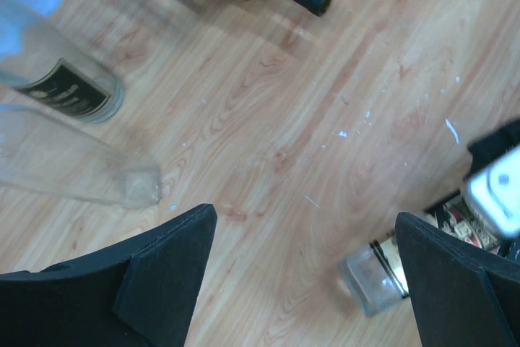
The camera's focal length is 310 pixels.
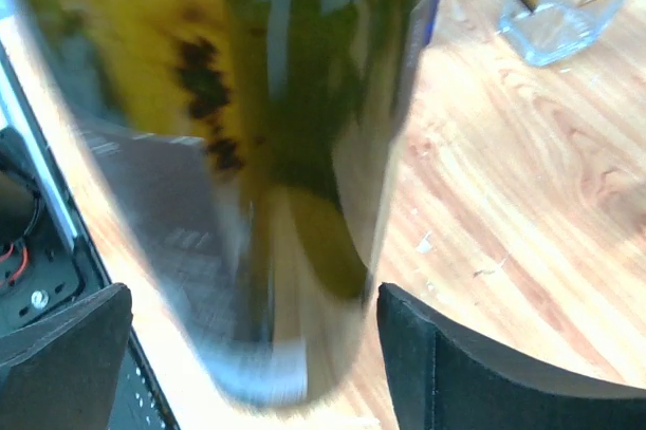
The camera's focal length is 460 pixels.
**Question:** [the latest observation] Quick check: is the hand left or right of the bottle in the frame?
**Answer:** left

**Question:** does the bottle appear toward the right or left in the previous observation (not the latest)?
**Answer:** left

